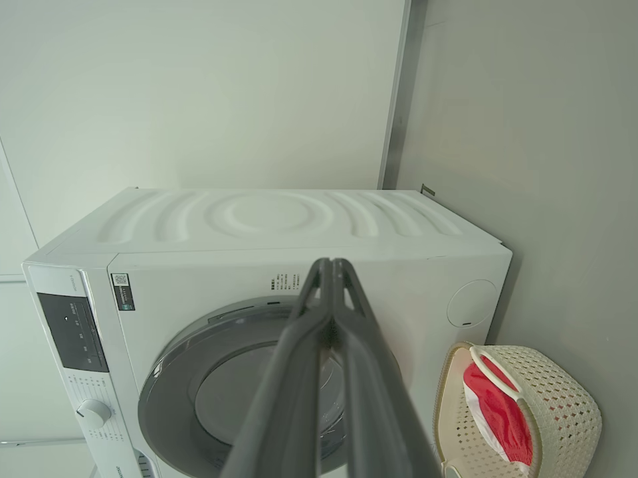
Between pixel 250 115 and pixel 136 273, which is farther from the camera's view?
pixel 250 115

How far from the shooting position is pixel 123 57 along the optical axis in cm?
71.2

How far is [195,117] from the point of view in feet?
2.52

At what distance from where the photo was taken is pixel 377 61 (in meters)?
0.79

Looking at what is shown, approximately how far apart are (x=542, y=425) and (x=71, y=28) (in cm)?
106.3

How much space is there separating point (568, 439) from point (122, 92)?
1.00 metres

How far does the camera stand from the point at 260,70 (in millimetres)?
746

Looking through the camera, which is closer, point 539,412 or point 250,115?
point 539,412

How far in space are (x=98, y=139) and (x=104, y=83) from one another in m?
0.13

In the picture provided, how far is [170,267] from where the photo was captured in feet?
1.31

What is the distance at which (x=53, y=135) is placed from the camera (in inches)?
29.87

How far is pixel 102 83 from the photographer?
2.390 feet

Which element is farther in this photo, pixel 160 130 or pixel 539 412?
pixel 160 130

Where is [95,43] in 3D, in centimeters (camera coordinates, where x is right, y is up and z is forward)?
(-48.7, 42.7, 69.3)

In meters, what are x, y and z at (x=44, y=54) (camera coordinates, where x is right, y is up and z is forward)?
(-0.603, 0.405, 0.690)

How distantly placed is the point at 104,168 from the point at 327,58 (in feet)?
1.99

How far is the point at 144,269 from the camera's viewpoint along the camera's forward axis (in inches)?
15.46
